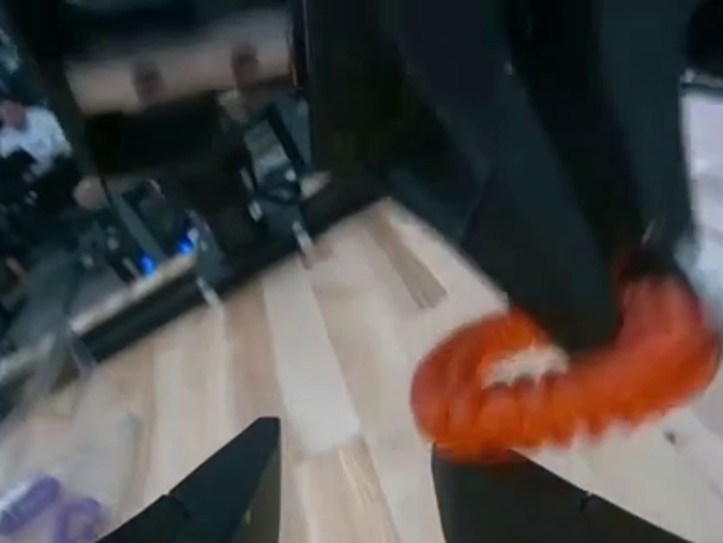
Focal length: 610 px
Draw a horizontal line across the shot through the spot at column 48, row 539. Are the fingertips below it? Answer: no
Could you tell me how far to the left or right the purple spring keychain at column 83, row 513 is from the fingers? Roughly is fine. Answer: 16 cm left
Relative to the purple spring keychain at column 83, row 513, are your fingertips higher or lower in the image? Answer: higher
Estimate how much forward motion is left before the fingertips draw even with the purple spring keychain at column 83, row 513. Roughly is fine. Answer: 25 cm
